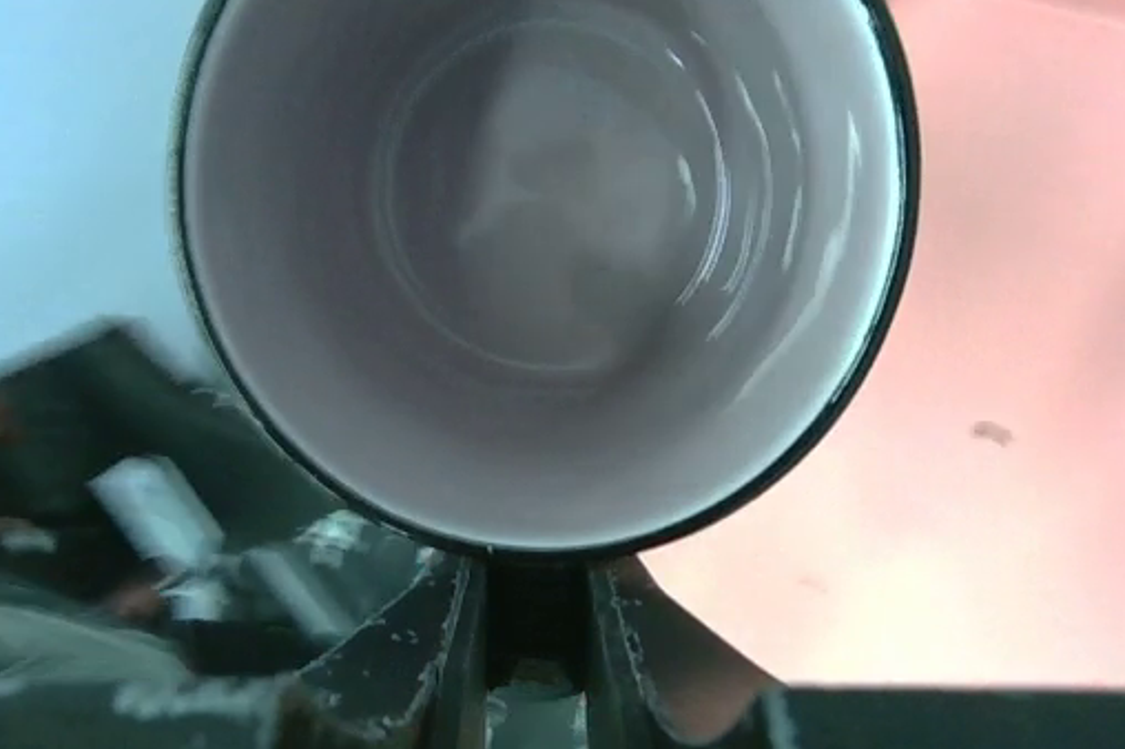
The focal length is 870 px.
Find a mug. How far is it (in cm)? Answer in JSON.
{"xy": [548, 158], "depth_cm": 13.2}
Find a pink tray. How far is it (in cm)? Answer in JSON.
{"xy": [1019, 512], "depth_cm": 28.1}
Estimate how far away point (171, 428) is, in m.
0.324
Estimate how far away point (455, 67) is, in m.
0.125
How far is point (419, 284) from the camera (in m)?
0.135
